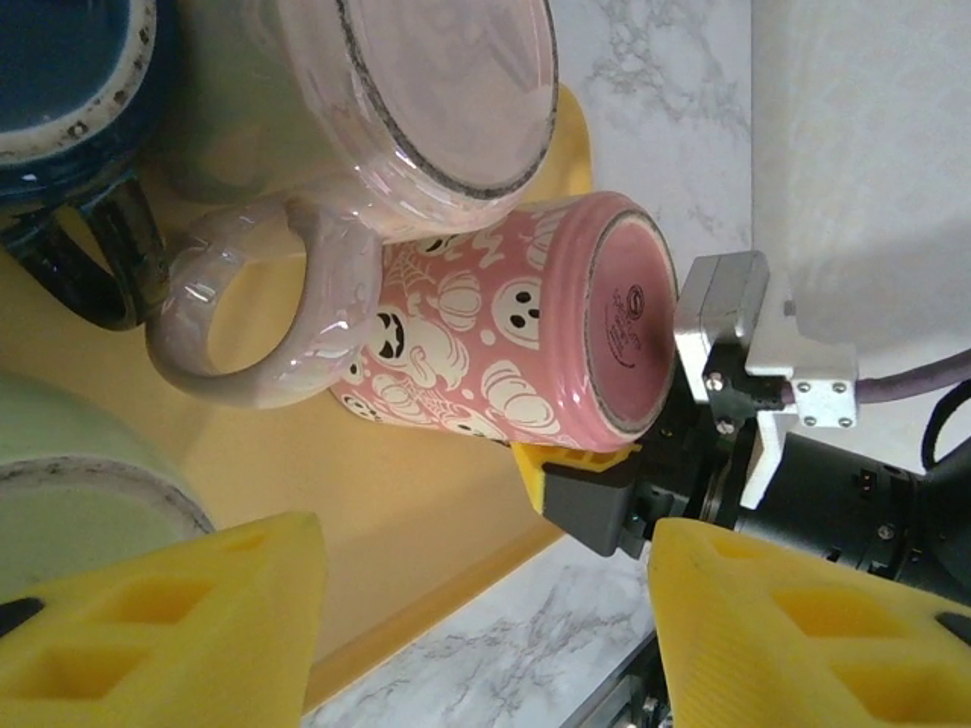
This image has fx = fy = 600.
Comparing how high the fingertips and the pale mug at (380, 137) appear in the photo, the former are lower.
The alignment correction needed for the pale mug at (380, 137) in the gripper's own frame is 0.021 metres to the left and 0.054 metres up.
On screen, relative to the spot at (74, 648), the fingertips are higher.
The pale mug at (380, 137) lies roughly 0.077 metres from the fingertips.
